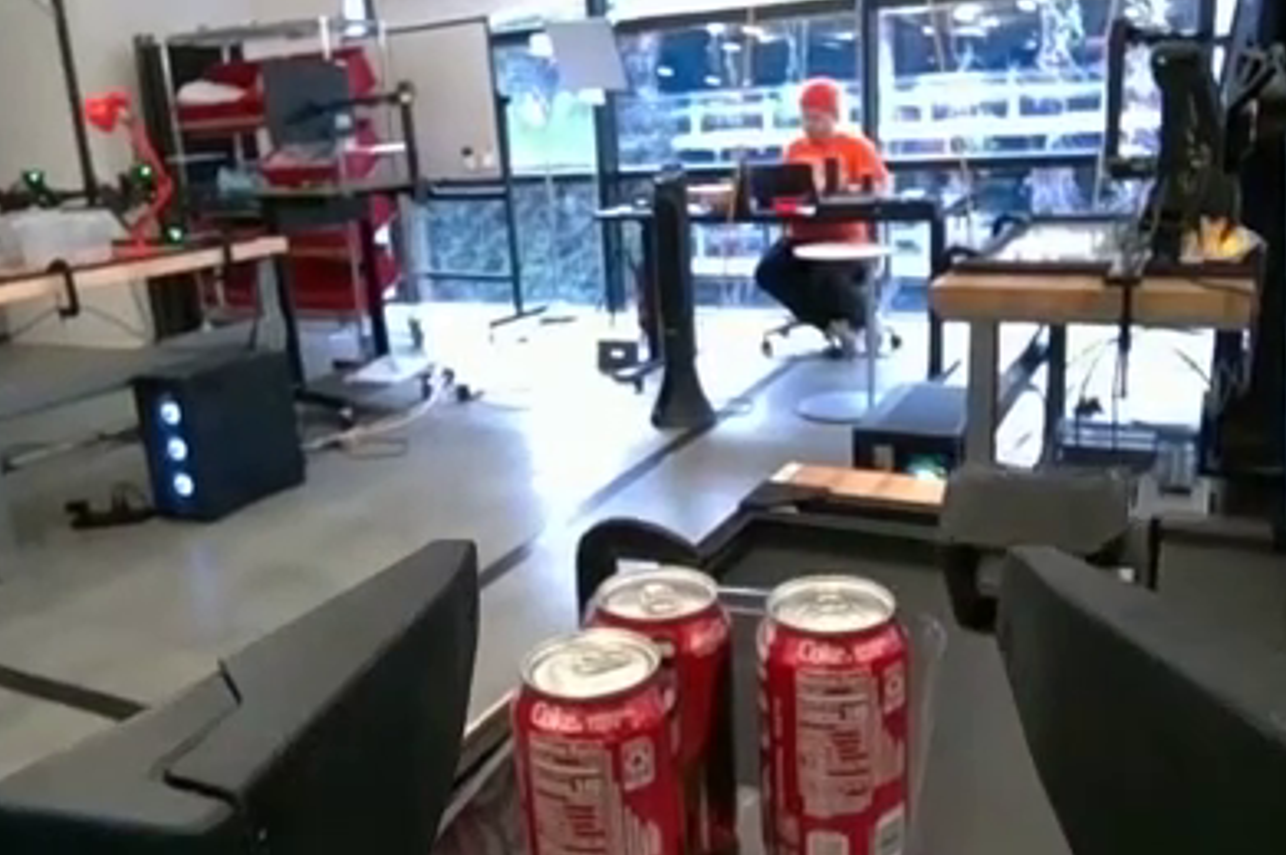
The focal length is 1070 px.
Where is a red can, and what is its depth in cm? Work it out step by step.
Position in the image: (590, 708)
Edges: (524, 811), (678, 792)
Size in pixels = sqrt((678 - 524)^2 + (811 - 792)^2) = 155 px
Real size: about 5.8 cm
Distance from the camera = focal length * real size / size in pixels = 1070 * 5.8 / 155 = 40.0 cm
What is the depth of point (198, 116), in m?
4.479
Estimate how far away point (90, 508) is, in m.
3.290
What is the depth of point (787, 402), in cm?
387.5
